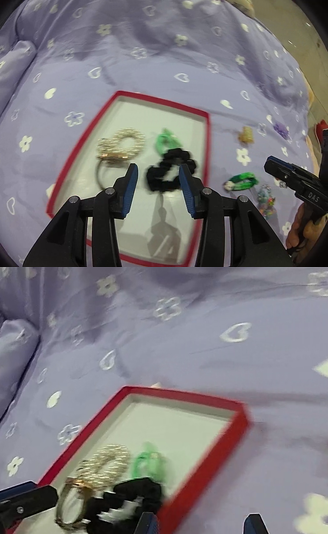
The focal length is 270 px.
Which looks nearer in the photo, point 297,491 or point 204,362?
point 297,491

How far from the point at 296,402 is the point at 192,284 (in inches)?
10.49

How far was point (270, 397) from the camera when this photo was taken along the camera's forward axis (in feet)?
0.82

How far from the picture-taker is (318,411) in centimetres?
21.0

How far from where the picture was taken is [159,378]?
1.236 feet

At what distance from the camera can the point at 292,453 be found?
200 mm

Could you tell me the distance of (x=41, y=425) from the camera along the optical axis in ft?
1.58

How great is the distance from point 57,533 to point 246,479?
0.22 meters

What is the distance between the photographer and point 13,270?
60.0cm

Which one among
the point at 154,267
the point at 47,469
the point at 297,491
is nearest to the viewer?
the point at 297,491

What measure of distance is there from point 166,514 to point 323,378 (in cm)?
18.8

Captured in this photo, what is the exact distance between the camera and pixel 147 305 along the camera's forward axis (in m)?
0.45

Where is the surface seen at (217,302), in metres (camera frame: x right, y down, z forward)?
(0.075, -0.151, 0.390)

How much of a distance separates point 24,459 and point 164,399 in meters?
0.28

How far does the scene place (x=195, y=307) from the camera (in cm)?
41.0

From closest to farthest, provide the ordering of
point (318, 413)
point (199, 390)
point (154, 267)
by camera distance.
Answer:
point (318, 413), point (199, 390), point (154, 267)

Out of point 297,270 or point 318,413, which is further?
point 297,270

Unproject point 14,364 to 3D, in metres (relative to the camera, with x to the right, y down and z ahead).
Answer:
(-0.409, -0.112, 0.666)

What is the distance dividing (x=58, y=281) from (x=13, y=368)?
0.882 feet

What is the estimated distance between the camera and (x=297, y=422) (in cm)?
21.8

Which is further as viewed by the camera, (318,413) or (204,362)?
(204,362)

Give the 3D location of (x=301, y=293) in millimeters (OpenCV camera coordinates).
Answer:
(175, -152, 313)

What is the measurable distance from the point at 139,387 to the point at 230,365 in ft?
0.41
